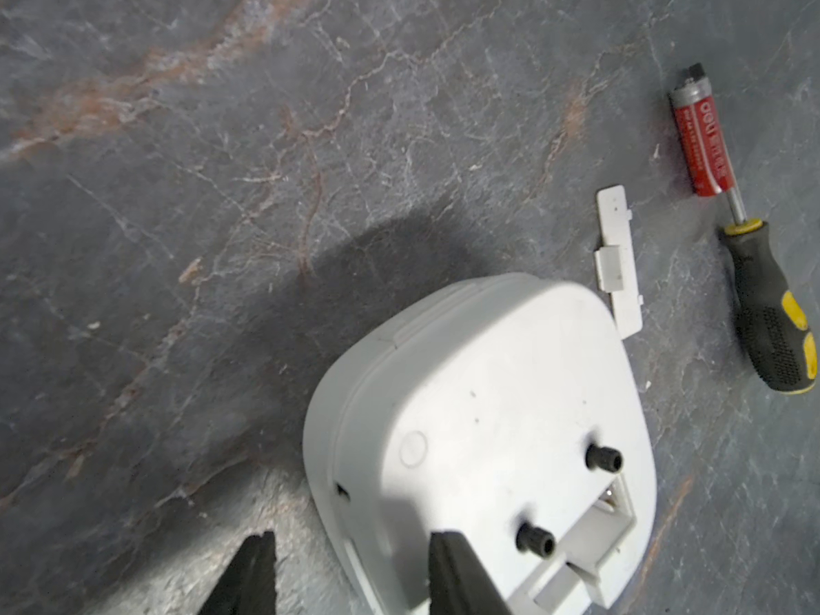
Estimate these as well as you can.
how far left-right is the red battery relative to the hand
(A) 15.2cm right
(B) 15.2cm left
A
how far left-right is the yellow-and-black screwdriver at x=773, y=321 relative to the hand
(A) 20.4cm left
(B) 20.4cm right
B
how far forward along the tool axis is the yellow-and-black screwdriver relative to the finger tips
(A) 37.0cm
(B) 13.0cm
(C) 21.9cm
B
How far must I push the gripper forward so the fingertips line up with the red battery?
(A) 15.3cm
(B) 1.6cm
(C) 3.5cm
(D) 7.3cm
A
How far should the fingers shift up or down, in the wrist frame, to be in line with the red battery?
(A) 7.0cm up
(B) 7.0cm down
A
